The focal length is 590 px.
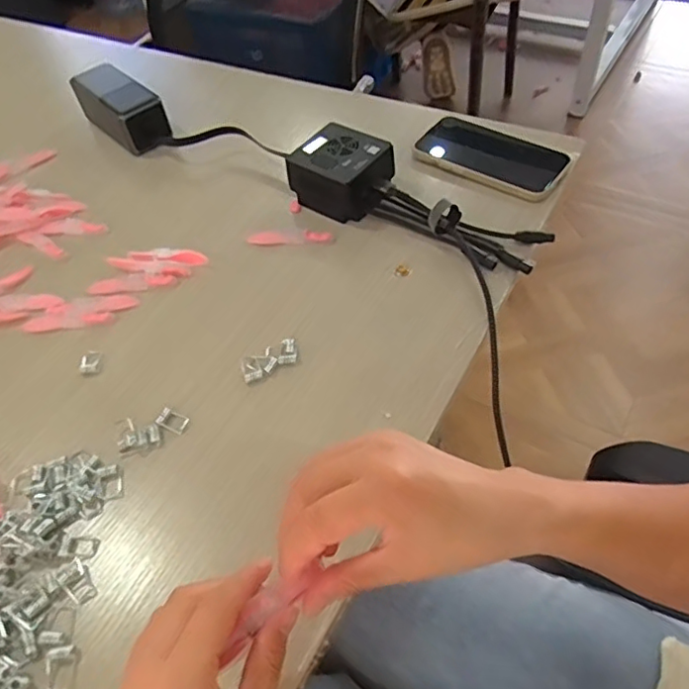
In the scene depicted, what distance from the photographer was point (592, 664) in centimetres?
41.8

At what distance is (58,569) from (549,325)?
1.240m

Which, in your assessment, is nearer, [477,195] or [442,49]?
[477,195]

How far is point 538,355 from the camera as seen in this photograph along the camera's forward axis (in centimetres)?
134.2

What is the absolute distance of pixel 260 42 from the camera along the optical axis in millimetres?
1580

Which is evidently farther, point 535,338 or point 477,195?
point 535,338

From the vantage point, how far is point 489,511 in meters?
0.275

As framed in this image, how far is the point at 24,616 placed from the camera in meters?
0.350

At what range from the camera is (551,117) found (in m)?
1.867

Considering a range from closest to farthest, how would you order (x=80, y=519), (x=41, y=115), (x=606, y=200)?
(x=80, y=519) < (x=41, y=115) < (x=606, y=200)

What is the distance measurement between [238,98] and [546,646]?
2.259 ft

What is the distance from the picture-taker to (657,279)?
1484 mm

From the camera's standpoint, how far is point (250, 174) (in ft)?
1.977

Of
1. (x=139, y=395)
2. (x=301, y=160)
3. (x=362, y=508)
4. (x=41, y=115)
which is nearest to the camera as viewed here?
(x=362, y=508)

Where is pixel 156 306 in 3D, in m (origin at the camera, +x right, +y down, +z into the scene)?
(-0.160, -0.032, 0.498)

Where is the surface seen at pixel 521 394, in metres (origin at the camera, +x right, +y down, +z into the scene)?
(0.387, 0.110, 1.284)

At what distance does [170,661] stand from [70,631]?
0.152m

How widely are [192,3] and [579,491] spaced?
172.3cm

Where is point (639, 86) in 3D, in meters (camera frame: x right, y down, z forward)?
(1.006, -0.878, 1.994)

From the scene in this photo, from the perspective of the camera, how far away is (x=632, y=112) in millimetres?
1902

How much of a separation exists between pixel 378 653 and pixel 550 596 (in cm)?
13.5

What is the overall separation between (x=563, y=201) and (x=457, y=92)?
545 millimetres
